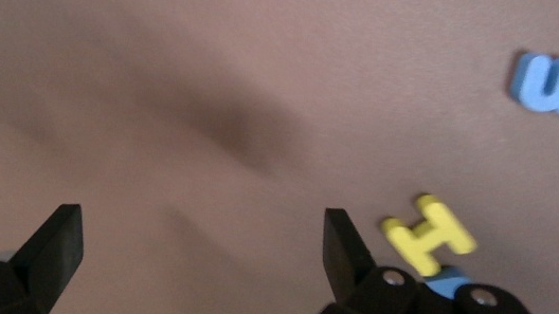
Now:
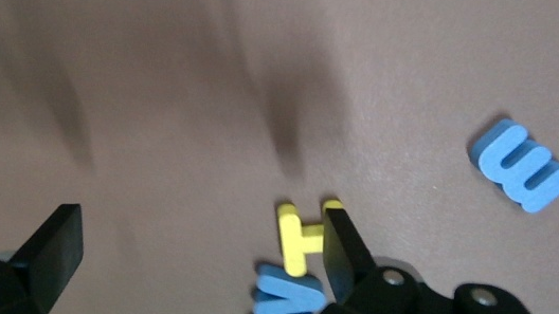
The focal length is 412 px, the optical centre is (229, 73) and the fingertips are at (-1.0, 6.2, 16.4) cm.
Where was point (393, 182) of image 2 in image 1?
[463, 154]
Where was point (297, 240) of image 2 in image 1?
[413, 244]
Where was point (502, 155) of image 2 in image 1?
[540, 86]
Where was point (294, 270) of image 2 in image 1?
[425, 270]
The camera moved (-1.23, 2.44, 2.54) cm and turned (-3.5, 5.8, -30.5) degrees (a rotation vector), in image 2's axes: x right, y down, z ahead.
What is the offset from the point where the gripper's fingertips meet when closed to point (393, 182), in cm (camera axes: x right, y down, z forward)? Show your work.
Match in image 1: (463, 154)
Lens distortion: small
With the camera's turn undone = (463, 154) rotated by (3.5, -5.8, 30.5) degrees = (348, 217)
Disparity in x = 348 - 393 = -45 px
Pixels from centre = 348 - 229 = 119 px
Depth = (focal length · move right - pixels from centre · move ahead) / disparity = (412 · (-1.23) - 119 · 2.54) / (-45) = (-506.76 - 302.26) / (-45) = -809.02 / (-45) = 18.0 cm
Right of the camera = (x - centre x) · depth / focal length = (393 - 229) · 18.0 / 412 = 7.2 cm
Down from the camera = (y - centre y) · depth / focal length = (182 - 73) · 18.0 / 412 = 4.8 cm
From the fingertips = (right, down, depth) - fingertips = (7.2, 4.8, 18.0) - (-1.0, 6.2, 16.4) = (8.2, -1.4, 1.6) cm
Would closing now pinch that exact spot? no
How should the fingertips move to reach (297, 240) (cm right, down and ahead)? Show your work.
Match in image 1: (413, 244)
Lens distortion: small
With the camera's turn undone = (413, 244) rotated by (3.5, -5.8, 30.5) degrees = (264, 267)
Disparity in x = 264 - 297 = -33 px
Pixels from centre = 264 - 229 = 35 px
Depth = (focal length · move right - pixels from centre · move ahead) / disparity = (412 · (-1.23) - 35 · 2.54) / (-33) = (-506.76 - 88.9) / (-33) = -595.66 / (-33) = 18.1 cm
Right of the camera = (x - centre x) · depth / focal length = (297 - 229) · 18.1 / 412 = 3.0 cm
Down from the camera = (y - centre y) · depth / focal length = (240 - 73) · 18.1 / 412 = 7.3 cm
From the fingertips = (right, down, depth) - fingertips = (3.0, 7.3, 18.1) - (-1.0, 6.2, 16.4) = (4.0, 1.1, 1.7) cm
Would closing now pinch that exact spot? no
